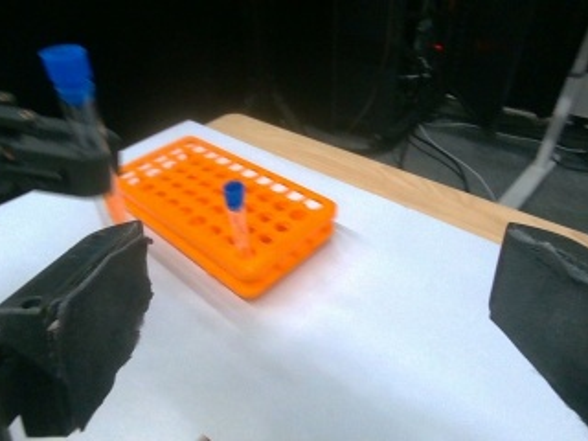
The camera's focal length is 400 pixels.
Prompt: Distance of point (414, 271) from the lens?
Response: That's 38 centimeters.

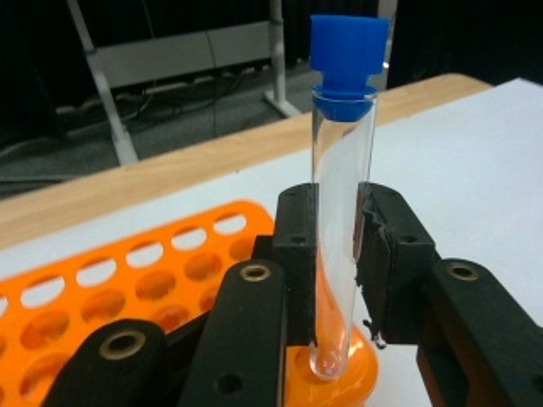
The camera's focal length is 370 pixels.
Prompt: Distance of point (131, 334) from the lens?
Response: That's 6 centimeters.

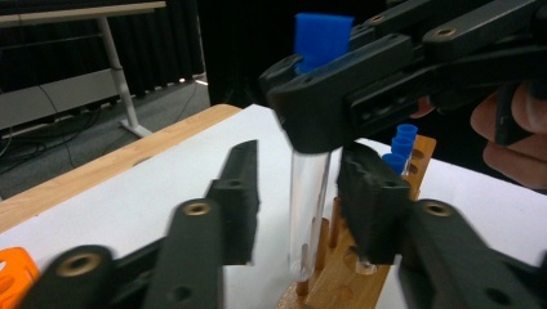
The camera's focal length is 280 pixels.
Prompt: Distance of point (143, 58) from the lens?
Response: That's 211 centimeters.

